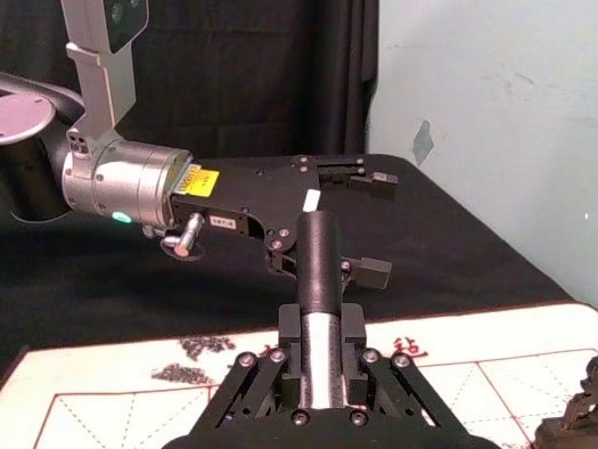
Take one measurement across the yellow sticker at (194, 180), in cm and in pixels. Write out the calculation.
Actual size ≈ 2.2 cm
Opposite edges: (184, 176), (212, 188)
Size in the image = sqrt((212 - 184)^2 + (188 - 176)^2) = 30 px
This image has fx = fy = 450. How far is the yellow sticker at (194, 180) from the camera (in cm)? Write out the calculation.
Distance from the camera = focal length * actual size / size in the image = 450 * 2.2 / 30 = 33.0 cm
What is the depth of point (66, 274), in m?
0.44
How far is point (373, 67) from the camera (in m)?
0.94
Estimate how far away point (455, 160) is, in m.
0.65
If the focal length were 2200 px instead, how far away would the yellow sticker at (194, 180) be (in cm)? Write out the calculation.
Distance from the camera = focal length * actual size / size in the image = 2200 * 2.2 / 30 = 161.3 cm
